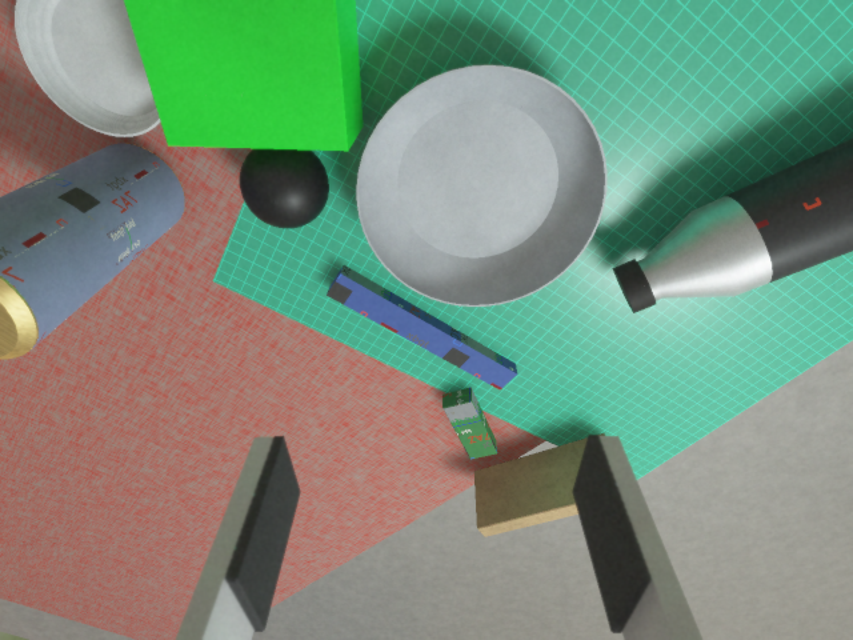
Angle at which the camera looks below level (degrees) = 54
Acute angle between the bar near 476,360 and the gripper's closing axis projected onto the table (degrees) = 35
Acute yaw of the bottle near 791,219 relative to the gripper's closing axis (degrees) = 30
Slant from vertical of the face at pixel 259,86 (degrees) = 90
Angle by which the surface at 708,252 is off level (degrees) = 46
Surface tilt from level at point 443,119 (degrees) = 1
